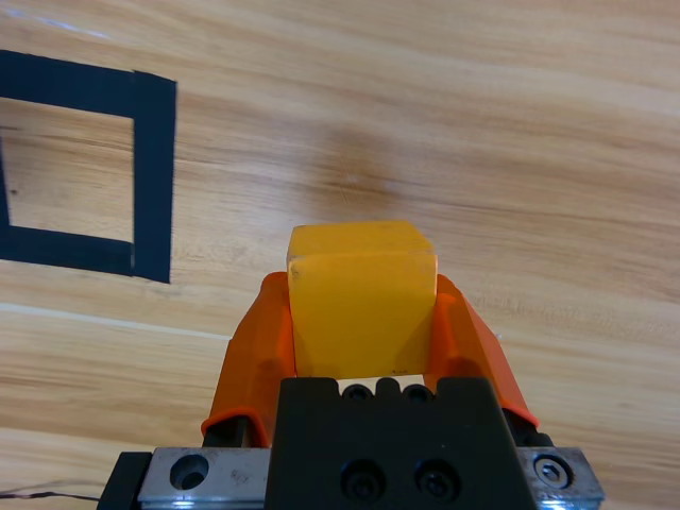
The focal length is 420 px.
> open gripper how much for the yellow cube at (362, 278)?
~1.6 in
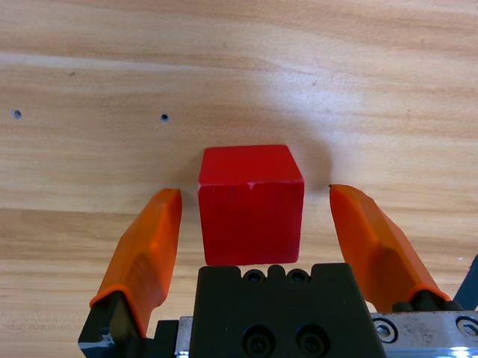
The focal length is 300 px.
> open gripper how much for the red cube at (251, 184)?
~1.5 in
